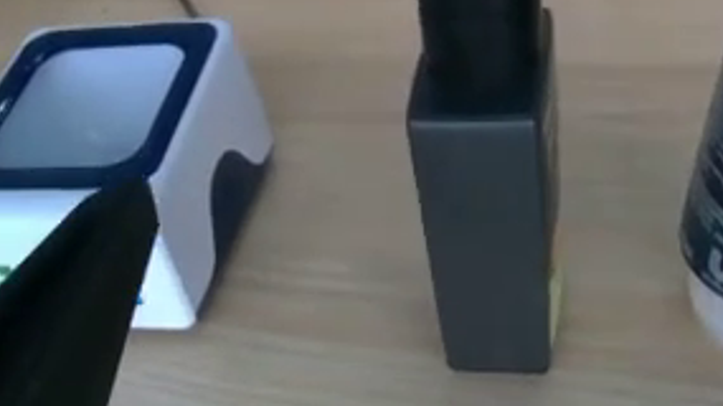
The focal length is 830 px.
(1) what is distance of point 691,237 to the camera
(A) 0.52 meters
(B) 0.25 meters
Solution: (B) 0.25 meters
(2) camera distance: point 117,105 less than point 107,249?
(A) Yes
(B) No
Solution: (B) No
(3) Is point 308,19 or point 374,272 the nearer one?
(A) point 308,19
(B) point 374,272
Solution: (B) point 374,272
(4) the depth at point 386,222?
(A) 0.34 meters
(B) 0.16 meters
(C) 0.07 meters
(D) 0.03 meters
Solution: (A) 0.34 meters
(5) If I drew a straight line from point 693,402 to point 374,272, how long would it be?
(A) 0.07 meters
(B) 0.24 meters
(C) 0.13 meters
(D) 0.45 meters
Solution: (C) 0.13 meters
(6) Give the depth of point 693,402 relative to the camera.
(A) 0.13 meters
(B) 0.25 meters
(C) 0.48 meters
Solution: (B) 0.25 meters
